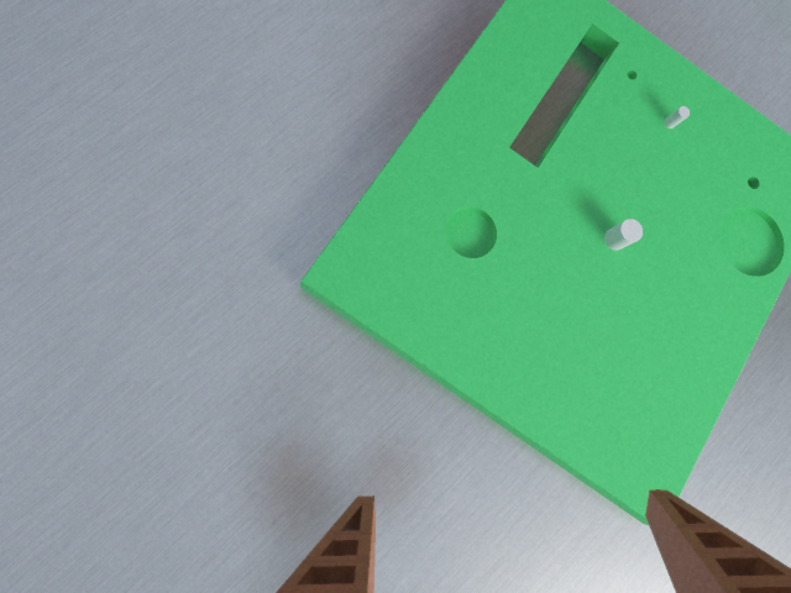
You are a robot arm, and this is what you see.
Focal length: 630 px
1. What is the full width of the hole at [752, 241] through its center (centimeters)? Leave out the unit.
4
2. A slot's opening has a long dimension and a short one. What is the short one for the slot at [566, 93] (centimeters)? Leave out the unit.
2
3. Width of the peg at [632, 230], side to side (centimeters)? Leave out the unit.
1
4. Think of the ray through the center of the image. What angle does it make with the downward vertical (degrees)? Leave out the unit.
14
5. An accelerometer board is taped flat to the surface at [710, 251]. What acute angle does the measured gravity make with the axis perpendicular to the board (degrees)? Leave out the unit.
0
